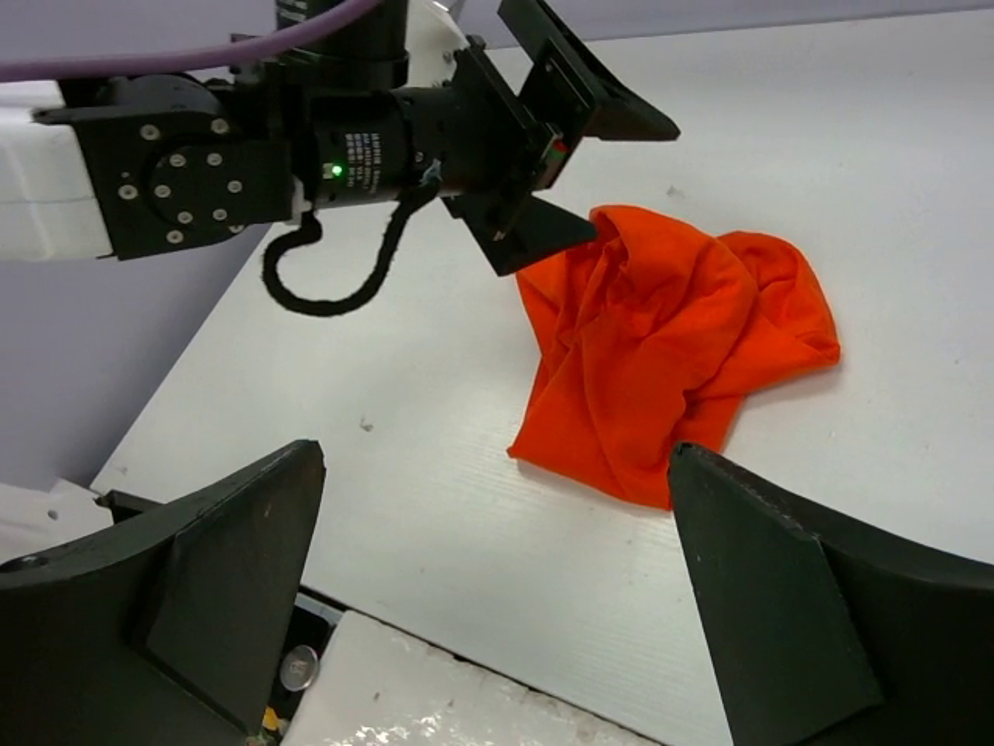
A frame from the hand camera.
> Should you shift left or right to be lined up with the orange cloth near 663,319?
right
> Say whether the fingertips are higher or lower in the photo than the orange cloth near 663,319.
lower
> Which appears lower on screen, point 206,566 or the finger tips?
point 206,566
